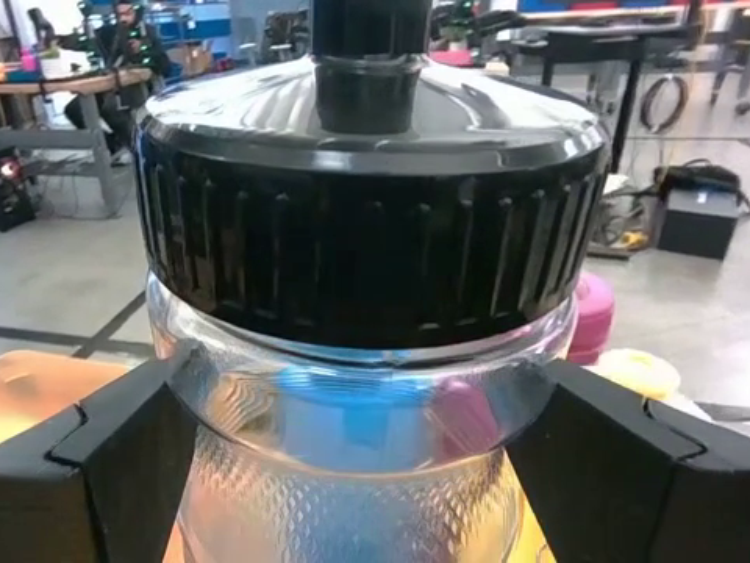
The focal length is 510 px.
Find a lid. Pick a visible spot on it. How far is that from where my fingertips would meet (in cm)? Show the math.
Where the fingertips would meet: at (358, 364), depth ≈ 10.9 cm
Lid: at (371, 180), depth ≈ 4.9 cm
Forward = object depth - fingertip depth = 4.9 - 10.9 = -6.0 cm
Right of the fingertips ≈ -0.5 cm
Down from the fingertips ≈ -2.8 cm
Distance = √(forward² + right² + down²) = √((-6.0)² + (-0.5)² + (-2.8)²) = 6.6 cm
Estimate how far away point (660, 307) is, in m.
2.029
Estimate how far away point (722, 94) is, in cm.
445.9
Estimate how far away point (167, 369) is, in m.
0.082
